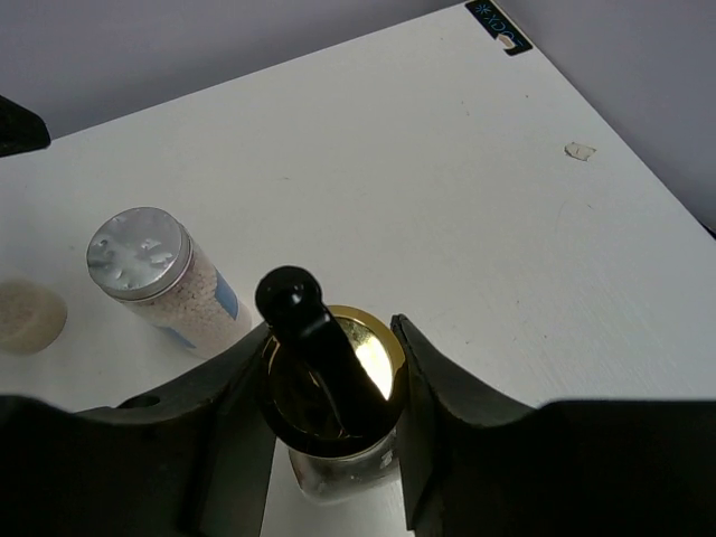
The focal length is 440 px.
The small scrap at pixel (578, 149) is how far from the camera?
Roughly 17.9in.

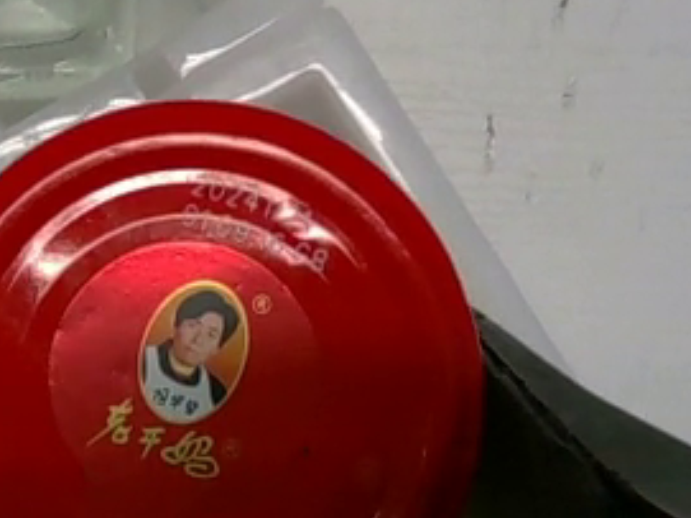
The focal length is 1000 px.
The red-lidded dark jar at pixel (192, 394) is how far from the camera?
Roughly 4.3in.

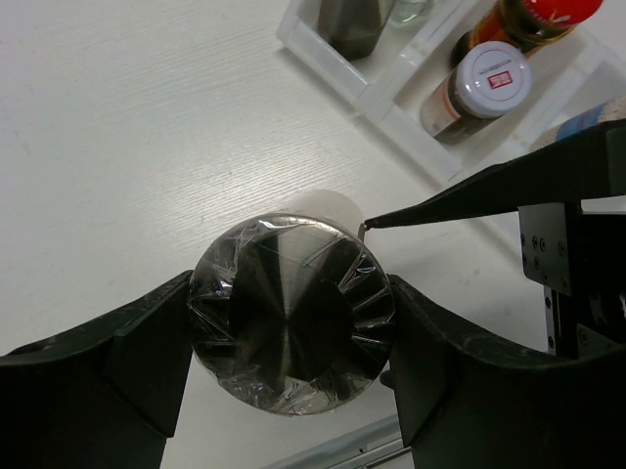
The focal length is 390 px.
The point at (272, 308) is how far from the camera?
Roughly 4.6in.

